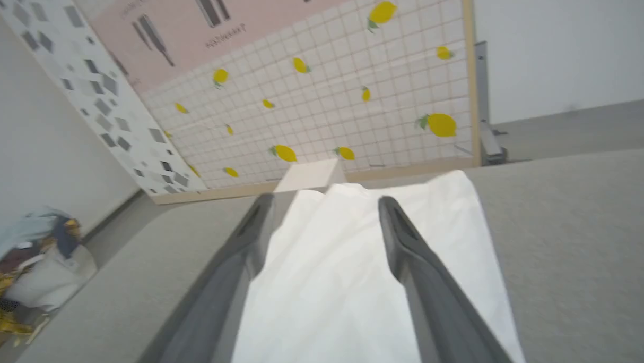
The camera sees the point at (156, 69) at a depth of 101.4 centimeters.
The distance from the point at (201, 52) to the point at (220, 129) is 31.7 centimeters.
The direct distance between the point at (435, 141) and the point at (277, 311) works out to 76.7 centimeters.
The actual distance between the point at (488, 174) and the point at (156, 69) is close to 118.9 centimeters.
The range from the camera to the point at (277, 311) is 28.3 centimeters.
